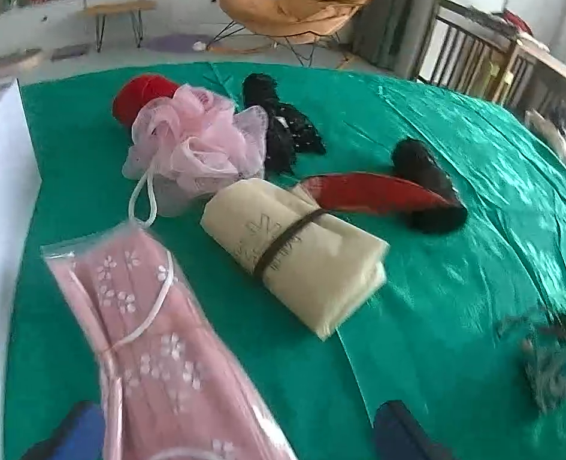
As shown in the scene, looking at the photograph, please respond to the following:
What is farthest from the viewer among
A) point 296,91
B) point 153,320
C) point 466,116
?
point 466,116

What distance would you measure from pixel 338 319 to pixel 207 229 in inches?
3.90

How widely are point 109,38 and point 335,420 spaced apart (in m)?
2.715

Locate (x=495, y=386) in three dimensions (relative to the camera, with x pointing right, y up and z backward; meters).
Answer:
(0.146, -0.094, -0.201)

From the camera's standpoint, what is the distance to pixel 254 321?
20.4 cm

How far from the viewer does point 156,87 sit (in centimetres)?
30.6

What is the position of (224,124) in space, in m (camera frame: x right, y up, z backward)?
(-0.035, 0.069, -0.230)

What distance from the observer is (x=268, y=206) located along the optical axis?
0.225 meters

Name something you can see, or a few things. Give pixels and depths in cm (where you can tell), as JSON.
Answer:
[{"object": "pink mesh bath pouf", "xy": [196, 144]}, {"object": "bagged pink face mask", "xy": [172, 401]}, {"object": "beige folded cloth", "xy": [298, 257], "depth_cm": 20.5}, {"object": "green tabletop", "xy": [442, 335], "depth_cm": 22.2}]

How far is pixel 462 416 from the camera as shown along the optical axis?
0.595ft

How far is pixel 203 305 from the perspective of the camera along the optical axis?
205mm

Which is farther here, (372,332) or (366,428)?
(372,332)

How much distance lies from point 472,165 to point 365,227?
0.246 meters

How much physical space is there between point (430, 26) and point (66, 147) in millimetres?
2383

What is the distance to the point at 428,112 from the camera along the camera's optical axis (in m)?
0.521

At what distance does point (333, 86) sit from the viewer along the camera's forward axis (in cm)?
50.5

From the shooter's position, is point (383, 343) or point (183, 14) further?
point (183, 14)

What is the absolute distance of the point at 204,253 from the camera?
235mm
